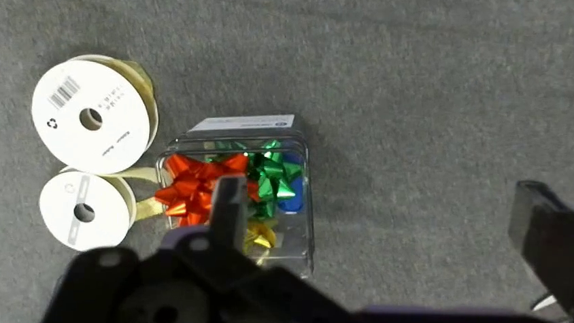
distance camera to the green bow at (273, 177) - 35.5 centimeters
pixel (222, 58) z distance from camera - 40.6 centimeters
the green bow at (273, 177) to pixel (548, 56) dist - 23.2 centimeters
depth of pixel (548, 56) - 38.1 centimeters
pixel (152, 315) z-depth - 11.2 centimeters
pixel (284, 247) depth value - 37.5 centimeters
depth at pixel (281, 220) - 37.0 centimeters
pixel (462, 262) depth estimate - 46.3 centimeters
